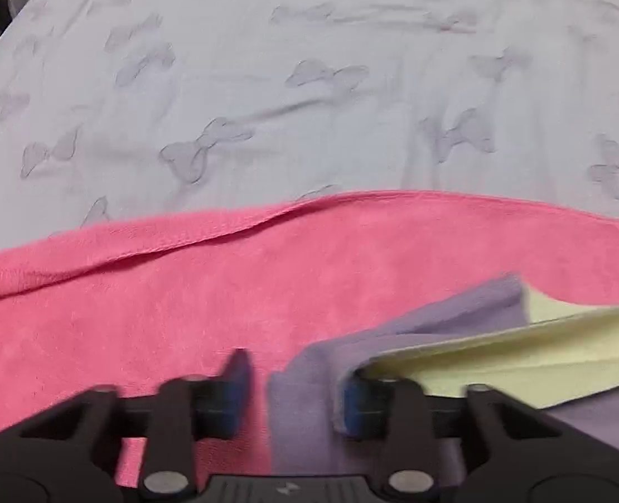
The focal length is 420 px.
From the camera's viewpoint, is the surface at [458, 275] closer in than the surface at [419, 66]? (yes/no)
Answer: Yes
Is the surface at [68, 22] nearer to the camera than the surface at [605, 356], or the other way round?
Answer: The surface at [605, 356]
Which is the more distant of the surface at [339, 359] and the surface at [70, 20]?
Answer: The surface at [70, 20]
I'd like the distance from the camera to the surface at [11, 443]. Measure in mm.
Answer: 58 millimeters
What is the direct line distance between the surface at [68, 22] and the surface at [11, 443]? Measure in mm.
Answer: 421 millimeters
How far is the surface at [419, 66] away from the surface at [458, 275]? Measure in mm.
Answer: 161 millimeters
